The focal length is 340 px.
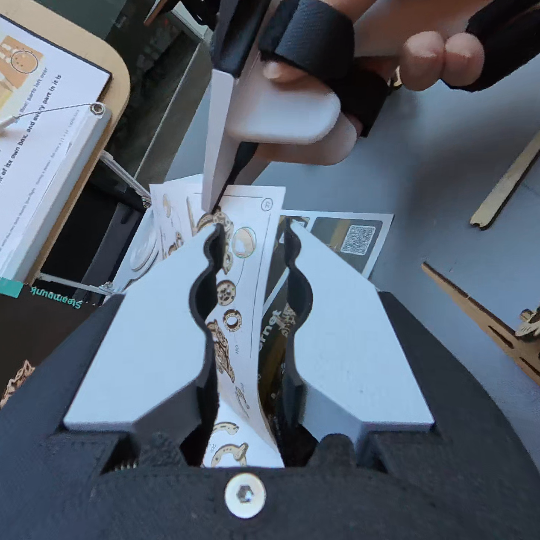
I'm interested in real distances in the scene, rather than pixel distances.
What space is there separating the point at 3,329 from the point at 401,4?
0.318m

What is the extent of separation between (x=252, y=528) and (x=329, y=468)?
16 mm

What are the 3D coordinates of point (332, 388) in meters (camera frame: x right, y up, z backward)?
(0.013, -0.023, -0.071)

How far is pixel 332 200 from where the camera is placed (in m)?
0.247

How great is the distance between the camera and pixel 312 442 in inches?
6.96

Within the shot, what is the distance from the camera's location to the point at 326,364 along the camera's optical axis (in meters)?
0.076

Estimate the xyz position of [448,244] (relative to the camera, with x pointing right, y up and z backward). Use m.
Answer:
(0.088, 0.013, -0.174)

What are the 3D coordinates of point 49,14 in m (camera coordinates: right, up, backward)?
(-0.216, 0.252, -0.319)

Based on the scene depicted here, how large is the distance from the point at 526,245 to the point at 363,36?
11.1cm

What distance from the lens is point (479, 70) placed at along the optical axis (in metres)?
0.124

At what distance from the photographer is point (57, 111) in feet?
1.038

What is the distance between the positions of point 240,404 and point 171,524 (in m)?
0.142

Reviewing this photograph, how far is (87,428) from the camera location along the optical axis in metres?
0.063

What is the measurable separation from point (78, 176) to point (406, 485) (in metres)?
0.361

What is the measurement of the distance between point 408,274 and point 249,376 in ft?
0.319

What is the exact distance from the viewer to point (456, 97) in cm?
20.4

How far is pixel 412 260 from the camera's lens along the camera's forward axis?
0.185m

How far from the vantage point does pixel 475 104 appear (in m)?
0.193
